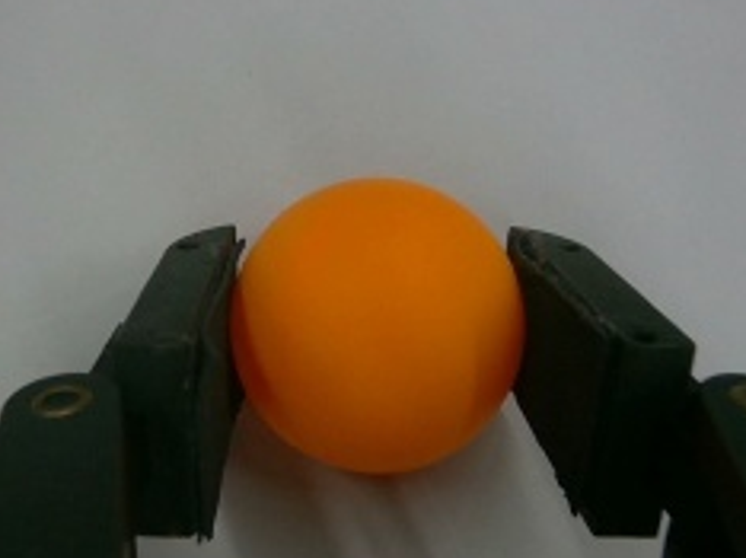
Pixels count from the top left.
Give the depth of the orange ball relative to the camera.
68 millimetres
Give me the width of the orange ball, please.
32 millimetres
